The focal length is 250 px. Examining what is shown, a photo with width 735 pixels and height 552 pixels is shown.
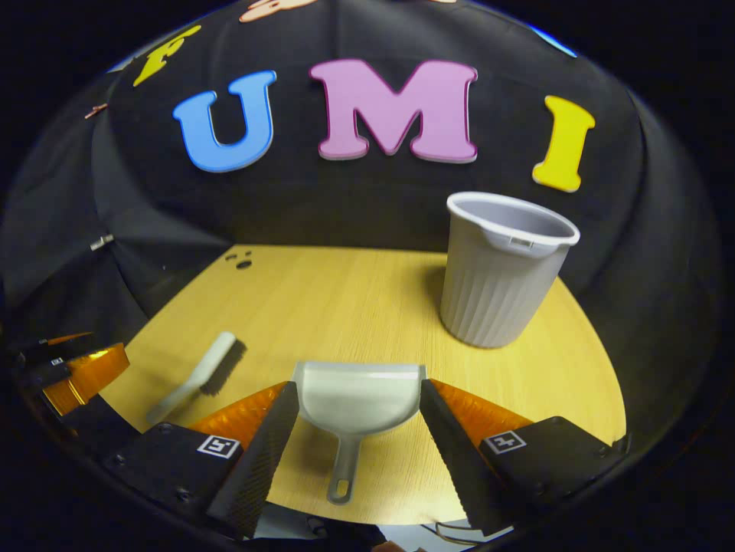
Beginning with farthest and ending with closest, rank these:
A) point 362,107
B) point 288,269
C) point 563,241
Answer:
point 288,269, point 362,107, point 563,241

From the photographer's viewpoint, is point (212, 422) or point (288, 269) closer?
point (212, 422)

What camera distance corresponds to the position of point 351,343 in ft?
1.374

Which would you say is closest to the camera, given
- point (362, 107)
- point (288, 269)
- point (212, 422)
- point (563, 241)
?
point (212, 422)

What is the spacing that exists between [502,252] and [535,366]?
0.827ft

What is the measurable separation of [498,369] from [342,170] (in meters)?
0.576

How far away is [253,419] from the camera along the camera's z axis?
88 millimetres

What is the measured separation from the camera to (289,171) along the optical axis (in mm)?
549

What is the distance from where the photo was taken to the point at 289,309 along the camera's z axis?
1.640ft

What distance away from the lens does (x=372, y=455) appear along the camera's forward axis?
0.755 ft

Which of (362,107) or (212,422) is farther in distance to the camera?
(362,107)

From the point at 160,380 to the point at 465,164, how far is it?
0.831 meters

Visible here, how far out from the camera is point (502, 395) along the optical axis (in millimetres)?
287

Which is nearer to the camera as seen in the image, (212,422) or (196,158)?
(212,422)

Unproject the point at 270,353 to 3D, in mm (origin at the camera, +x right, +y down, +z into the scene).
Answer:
(-171, 155, 392)

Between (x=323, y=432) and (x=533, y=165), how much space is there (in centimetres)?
74.2

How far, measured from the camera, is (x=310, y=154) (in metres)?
0.514

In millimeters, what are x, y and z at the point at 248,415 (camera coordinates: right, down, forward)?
(-57, 77, 91)

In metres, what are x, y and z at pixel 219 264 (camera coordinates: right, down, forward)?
(-0.476, -0.044, 0.687)

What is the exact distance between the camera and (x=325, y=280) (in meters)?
0.591

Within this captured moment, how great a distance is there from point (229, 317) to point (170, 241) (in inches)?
18.52

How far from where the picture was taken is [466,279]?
12.99 inches

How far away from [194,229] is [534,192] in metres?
1.042
